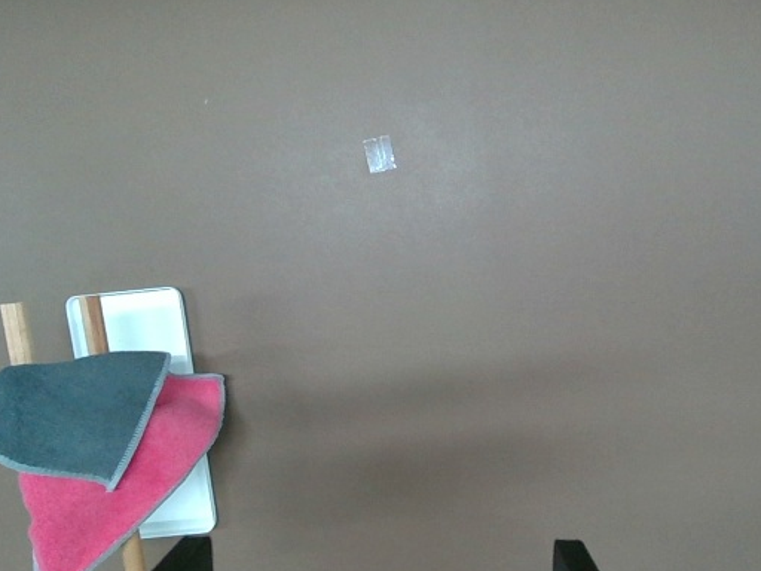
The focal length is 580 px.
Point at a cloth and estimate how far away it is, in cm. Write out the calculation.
Pixel: (69, 418)
Endpoints: (54, 475), (79, 359)
Span in the image = √((79 - 54)² + (475 - 359)²) = 119 px
Actual span ≈ 8.5 cm
Depth = focal length × actual span / span in the image = 580 × 8.5 / 119 = 41.4 cm
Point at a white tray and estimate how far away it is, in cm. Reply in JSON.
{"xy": [144, 318], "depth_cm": 53.3}
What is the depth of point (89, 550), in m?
0.426
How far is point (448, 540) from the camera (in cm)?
56.8
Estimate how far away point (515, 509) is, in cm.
56.4
